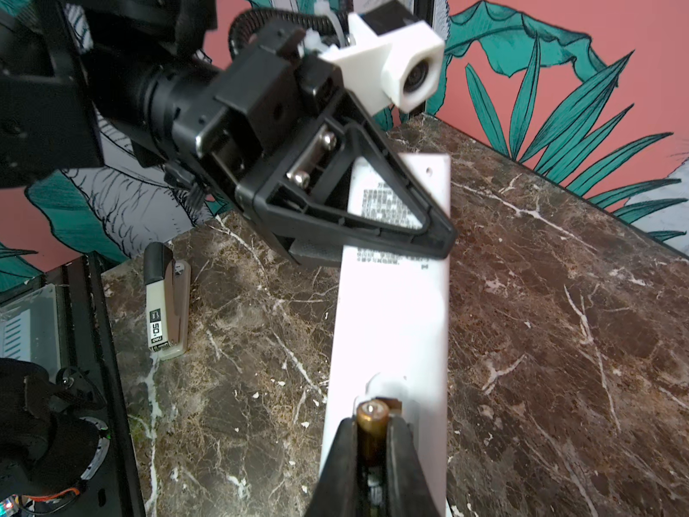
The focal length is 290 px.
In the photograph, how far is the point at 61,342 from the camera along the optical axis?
42.8cm

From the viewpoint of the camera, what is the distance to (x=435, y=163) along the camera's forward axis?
0.455 ft

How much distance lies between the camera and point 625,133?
16.11 inches

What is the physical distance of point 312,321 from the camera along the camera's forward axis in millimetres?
398

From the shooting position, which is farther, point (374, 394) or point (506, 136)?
point (506, 136)

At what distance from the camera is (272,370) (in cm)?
36.5

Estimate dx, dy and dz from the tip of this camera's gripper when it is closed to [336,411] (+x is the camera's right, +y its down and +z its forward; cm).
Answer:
(-1.0, 0.3, 2.0)

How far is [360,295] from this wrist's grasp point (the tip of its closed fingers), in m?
0.050

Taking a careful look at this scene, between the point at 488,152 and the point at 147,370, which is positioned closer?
the point at 147,370

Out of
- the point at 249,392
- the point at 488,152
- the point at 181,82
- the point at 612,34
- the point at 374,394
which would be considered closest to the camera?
the point at 374,394

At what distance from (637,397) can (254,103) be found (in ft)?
1.451

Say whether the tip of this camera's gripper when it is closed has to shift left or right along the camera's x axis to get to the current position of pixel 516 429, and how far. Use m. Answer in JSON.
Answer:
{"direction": "right", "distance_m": 0.176}

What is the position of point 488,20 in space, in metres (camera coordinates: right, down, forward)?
(0.260, -0.398, 0.511)

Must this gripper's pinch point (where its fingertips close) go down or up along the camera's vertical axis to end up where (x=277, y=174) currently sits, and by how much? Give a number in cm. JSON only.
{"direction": "up", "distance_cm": 8.5}

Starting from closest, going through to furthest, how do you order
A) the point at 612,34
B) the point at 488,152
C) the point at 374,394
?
the point at 374,394
the point at 612,34
the point at 488,152

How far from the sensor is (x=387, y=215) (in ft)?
0.438

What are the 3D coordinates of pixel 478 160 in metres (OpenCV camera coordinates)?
(0.266, -0.179, 0.557)

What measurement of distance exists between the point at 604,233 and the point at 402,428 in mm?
520

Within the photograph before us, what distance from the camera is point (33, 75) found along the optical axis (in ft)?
0.413

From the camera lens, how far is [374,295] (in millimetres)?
124

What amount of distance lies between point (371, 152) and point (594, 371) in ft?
1.214

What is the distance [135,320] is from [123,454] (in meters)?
0.166

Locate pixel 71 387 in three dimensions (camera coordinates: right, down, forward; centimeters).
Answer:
(-30.9, 13.8, 35.3)

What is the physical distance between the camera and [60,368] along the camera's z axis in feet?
1.322

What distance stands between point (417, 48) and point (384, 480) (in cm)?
18.4

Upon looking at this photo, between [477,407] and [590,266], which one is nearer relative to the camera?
[477,407]

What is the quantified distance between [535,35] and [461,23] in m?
0.153
